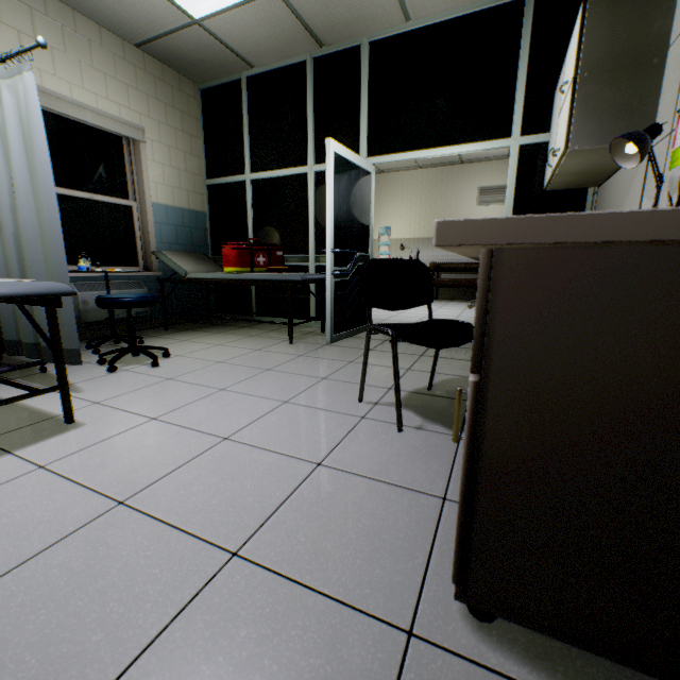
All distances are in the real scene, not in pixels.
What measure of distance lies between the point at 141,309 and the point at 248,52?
3.33 m

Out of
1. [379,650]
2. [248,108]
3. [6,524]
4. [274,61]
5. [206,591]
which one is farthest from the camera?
[248,108]

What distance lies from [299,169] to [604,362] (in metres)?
4.49

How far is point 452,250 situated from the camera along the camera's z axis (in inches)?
27.3

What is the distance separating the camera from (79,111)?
11.4ft

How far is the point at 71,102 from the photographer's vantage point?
339cm

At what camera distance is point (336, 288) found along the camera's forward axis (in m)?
3.59

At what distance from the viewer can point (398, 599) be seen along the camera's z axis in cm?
83

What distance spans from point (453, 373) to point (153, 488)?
6.92 ft

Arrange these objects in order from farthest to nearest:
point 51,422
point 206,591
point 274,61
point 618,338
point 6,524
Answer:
1. point 274,61
2. point 51,422
3. point 6,524
4. point 206,591
5. point 618,338

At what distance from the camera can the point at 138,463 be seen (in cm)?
140

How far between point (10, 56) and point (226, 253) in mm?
2194

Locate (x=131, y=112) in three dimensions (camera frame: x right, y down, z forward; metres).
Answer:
(-2.45, -2.67, 3.99)

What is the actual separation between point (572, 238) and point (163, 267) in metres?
4.94

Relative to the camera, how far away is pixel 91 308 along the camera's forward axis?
3680 mm

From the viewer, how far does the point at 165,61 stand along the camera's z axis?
421cm

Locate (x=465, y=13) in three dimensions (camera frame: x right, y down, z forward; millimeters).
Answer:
(1230, -3192, 3322)

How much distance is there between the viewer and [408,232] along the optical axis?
30.0 feet

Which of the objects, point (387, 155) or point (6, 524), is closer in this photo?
point (6, 524)

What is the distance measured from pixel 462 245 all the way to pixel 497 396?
0.99ft

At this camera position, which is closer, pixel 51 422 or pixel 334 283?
pixel 51 422

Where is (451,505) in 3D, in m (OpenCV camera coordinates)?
(0.38, 0.57, 1.17)
